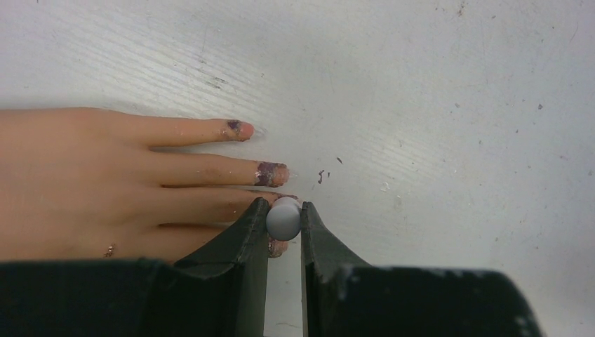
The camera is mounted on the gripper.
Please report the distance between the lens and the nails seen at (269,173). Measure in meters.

Approximately 0.17 meters

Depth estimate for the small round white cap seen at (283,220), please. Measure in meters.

Approximately 0.13 meters

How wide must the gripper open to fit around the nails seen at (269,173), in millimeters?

Approximately 13 millimeters

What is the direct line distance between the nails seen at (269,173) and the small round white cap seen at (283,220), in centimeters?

Approximately 4 centimeters

